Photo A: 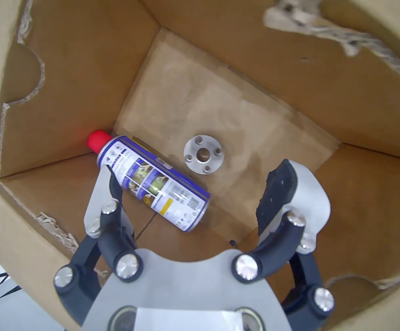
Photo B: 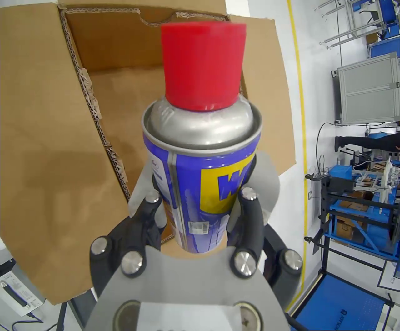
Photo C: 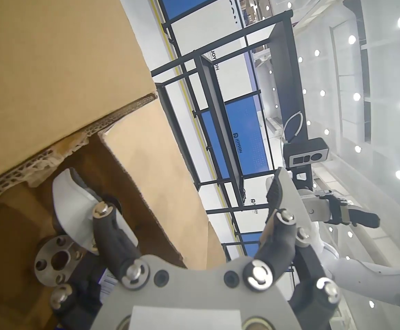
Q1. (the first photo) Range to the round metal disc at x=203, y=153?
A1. The camera is 22cm from the round metal disc at x=203, y=153.

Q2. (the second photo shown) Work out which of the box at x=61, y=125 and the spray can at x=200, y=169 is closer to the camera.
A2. It's the spray can.

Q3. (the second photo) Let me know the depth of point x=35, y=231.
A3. I'd estimate 14cm.

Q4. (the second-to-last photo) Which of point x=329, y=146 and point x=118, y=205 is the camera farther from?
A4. It's point x=329, y=146.

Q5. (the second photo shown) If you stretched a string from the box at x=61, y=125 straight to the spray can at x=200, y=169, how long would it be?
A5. I'd say 16cm.

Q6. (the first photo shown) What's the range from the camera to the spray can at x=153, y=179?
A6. About 20cm from the camera.

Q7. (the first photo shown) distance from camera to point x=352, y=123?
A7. Approximately 14cm.

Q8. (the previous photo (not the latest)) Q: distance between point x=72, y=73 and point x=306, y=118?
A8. Just about 254cm.

